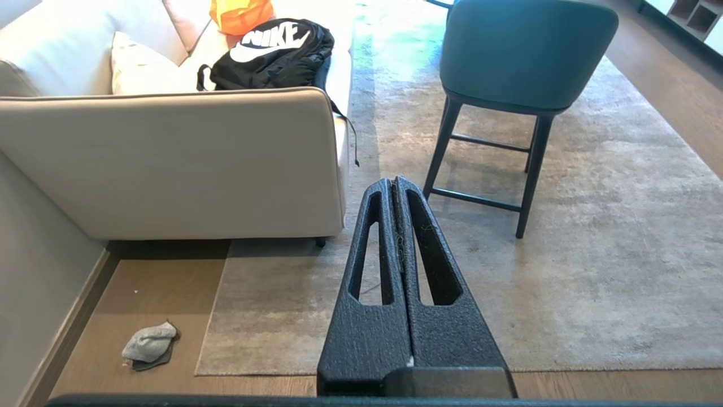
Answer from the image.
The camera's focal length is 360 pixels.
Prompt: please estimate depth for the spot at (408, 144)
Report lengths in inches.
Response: I'd say 65.7 inches.

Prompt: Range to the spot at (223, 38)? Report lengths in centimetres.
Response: Looks like 156.1 centimetres.

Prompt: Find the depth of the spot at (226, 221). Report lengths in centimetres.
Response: The camera is 111.7 centimetres from the spot at (226, 221).

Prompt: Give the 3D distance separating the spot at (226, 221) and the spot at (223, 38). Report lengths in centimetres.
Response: Straight line: 90.7 centimetres.

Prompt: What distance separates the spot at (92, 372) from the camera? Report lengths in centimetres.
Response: Somewhere near 106.7 centimetres.

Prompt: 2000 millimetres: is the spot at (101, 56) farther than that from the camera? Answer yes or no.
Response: no

